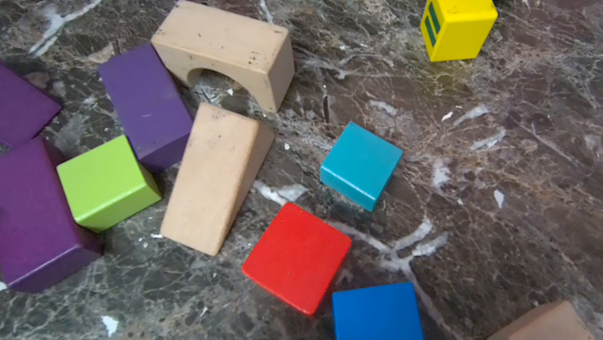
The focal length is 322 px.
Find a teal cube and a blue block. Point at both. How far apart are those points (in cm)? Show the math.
Teal cube: at (361, 165), depth ≈ 14.9 cm
Blue block: at (378, 339), depth ≈ 10.6 cm
Offset in the image plane ≈ 5.7 cm
Depth offset = 14.9 − 10.6 = 4.3 cm
Total distance = √(offset in the image plane² + depth offset²) = √(5.7² + 4.3²) = 7.1 cm
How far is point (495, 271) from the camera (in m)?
0.15
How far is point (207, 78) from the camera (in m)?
0.18
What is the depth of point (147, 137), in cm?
14.9
